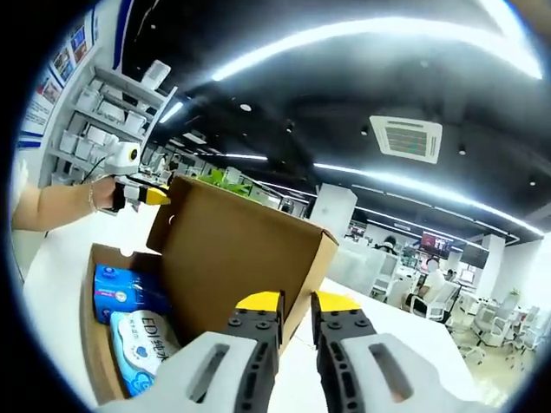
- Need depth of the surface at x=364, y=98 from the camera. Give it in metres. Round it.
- Estimated at 1.76 metres.
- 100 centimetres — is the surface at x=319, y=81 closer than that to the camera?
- no
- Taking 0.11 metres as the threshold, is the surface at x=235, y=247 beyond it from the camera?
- yes
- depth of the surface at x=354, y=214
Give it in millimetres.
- 5363 millimetres.
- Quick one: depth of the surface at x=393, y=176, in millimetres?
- It's 3102 millimetres away.
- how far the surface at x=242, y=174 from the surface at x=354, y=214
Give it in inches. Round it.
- Around 145 inches.
